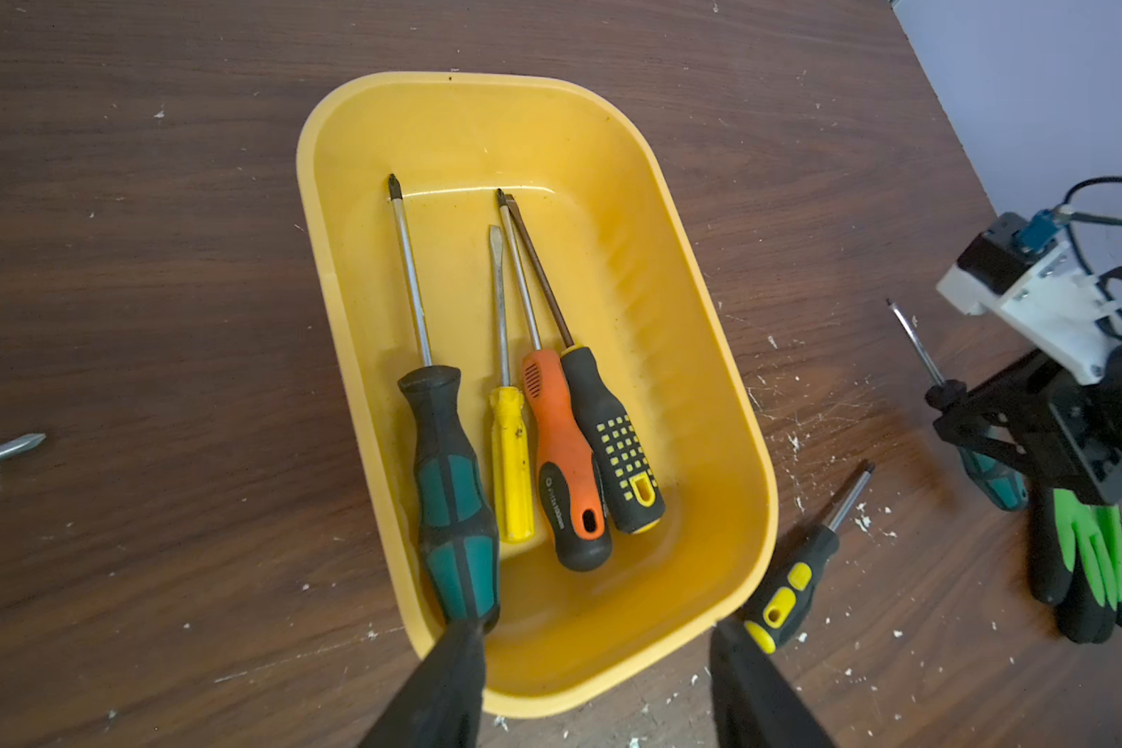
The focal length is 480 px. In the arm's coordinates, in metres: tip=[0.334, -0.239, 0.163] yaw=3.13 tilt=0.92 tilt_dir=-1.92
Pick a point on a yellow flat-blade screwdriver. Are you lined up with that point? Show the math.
Yellow flat-blade screwdriver: pixel (512, 476)
Spot straight below the gripper: (477, 594)
Offset right in the picture ≈ 0.014 m
Offset up in the picture ≈ 0.045 m
Picture right, in the arm's axes = (cos(yaw), sin(yaw)) = (cos(3.13), sin(3.13)) = (-1.000, 0.012)
Picture up, in the arm's axes = (-sin(yaw), cos(yaw)) = (-0.012, -1.000)
Move = offset right × picture right + offset up × picture up = 0.014 × (-1.000, 0.012) + 0.045 × (-0.012, -1.000) = (-0.015, -0.045) m
Target = tip + move = (0.334, -0.239) + (-0.015, -0.045) = (0.319, -0.284) m
Length of the move = √((-0.015)² + (-0.045)²) = 0.047 m
Lined up (within 0.02 m)? 0.047 ≥ 0.02, so no
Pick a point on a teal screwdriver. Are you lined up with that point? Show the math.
Teal screwdriver: pixel (459, 542)
Spot straight below the gripper: (477, 594)
Offset right in the picture ≈ -0.009 m
Offset up in the picture ≈ 0.018 m
Picture right, in the arm's axes = (cos(yaw), sin(yaw)) = (cos(3.13), sin(3.13)) = (-1.000, 0.012)
Picture up, in the arm's axes = (-sin(yaw), cos(yaw)) = (-0.012, -1.000)
Move = offset right × picture right + offset up × picture up = -0.009 × (-1.000, 0.012) + 0.018 × (-0.012, -1.000) = (0.009, -0.018) m
Target = tip + move = (0.334, -0.239) + (0.009, -0.018) = (0.343, -0.257) m
Length of the move = √(0.009² + (-0.018)²) = 0.02012 m
Lined up (within 0.02 m)? 0.02012 ≥ 0.02, so no
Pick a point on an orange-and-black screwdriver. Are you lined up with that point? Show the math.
Orange-and-black screwdriver: pixel (569, 479)
Spot straight below the gripper: (477, 594)
Offset right in the picture ≈ 0.037 m
Offset up in the picture ≈ 0.043 m
Picture right, in the arm's axes = (cos(yaw), sin(yaw)) = (cos(3.13), sin(3.13)) = (-1.000, 0.012)
Picture up, in the arm's axes = (-sin(yaw), cos(yaw)) = (-0.012, -1.000)
Move = offset right × picture right + offset up × picture up = 0.037 × (-1.000, 0.012) + 0.043 × (-0.012, -1.000) = (-0.038, -0.043) m
Target = tip + move = (0.334, -0.239) + (-0.038, -0.043) = (0.296, -0.282) m
Length of the move = √((-0.038)² + (-0.043)²) = 0.057 m
Lined up (within 0.02 m)? 0.057 ≥ 0.02, so no
